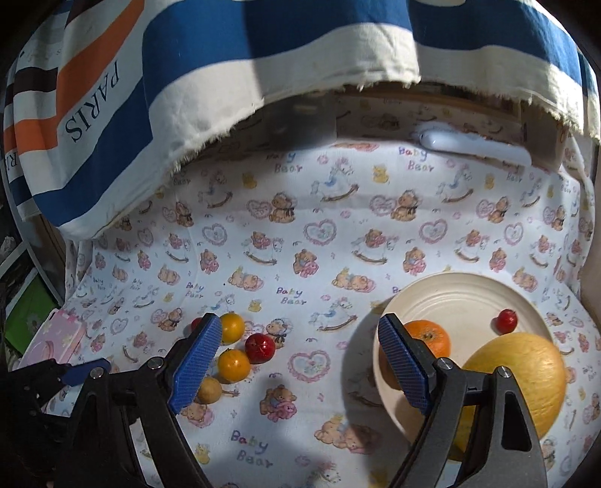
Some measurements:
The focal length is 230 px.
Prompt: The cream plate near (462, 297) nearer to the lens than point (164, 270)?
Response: Yes

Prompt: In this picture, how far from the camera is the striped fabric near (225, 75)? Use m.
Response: Approximately 0.109 metres

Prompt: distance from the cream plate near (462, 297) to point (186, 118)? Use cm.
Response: Approximately 28.6 centimetres

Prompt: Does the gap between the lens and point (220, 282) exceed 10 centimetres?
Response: Yes

